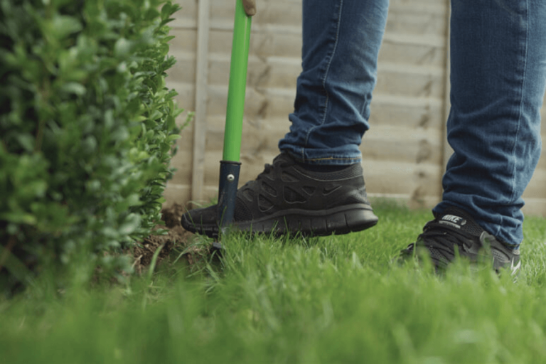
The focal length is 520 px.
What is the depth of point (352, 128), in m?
0.792
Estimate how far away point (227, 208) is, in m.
0.762
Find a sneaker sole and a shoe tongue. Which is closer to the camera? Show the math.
Sneaker sole: pixel (300, 222), depth ≈ 78.7 cm
Shoe tongue: pixel (459, 221), depth ≈ 69.8 cm
Compare the depths: 69.8 < 78.7
Closer to the camera: shoe tongue
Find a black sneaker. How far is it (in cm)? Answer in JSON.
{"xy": [294, 202], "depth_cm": 78.8}
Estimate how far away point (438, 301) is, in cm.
49.2
